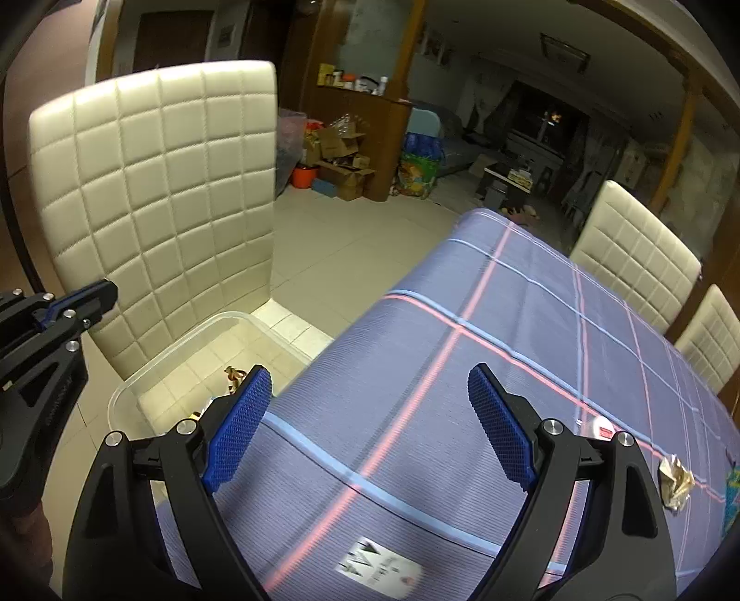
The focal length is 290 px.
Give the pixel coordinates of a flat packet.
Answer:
[379, 568]

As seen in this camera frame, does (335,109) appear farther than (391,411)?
Yes

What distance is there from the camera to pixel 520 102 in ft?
13.29

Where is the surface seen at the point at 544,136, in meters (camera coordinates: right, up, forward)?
(3.472, 3.179, 4.204)

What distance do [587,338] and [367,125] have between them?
2.19 meters

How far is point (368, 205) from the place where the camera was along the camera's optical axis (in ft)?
7.27

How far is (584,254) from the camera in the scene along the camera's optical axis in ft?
1.70

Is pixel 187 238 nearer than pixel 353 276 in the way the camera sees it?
Yes

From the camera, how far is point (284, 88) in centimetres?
203.2

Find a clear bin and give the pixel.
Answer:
(138, 383)

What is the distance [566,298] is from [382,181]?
2080 millimetres

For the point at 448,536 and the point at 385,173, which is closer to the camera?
the point at 448,536

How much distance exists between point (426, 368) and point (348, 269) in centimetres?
136.3

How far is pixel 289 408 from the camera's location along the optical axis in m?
0.17

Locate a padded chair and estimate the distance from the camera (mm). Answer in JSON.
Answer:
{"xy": [157, 184], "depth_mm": 280}

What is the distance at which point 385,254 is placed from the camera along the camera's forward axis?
1.74m

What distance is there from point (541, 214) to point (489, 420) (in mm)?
4480

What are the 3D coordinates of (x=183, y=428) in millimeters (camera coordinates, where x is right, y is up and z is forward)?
(-54, -38, 64)

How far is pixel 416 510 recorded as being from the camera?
0.432 feet

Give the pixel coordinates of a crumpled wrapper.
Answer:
(675, 481)

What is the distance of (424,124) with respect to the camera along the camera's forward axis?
2282 millimetres

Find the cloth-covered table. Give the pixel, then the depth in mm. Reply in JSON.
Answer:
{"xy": [462, 370], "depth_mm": 219}
